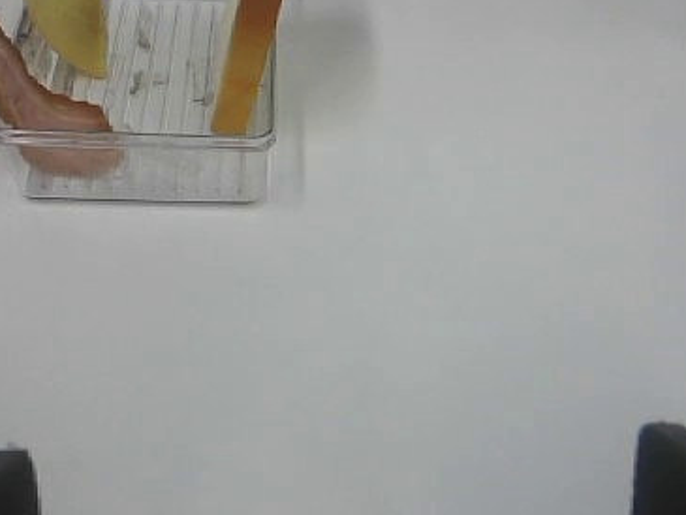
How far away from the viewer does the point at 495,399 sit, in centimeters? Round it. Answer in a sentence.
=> In this image, the depth of the point at 495,399 is roughly 41 cm.
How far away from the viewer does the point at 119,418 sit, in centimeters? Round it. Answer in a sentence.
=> In this image, the depth of the point at 119,418 is roughly 39 cm.
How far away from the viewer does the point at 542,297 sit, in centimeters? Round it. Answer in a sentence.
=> In this image, the depth of the point at 542,297 is roughly 44 cm.
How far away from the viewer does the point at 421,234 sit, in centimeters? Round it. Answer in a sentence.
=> In this image, the depth of the point at 421,234 is roughly 46 cm.
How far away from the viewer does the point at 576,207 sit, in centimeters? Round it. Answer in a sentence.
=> In this image, the depth of the point at 576,207 is roughly 48 cm.
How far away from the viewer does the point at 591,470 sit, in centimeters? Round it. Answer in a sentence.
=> In this image, the depth of the point at 591,470 is roughly 39 cm.
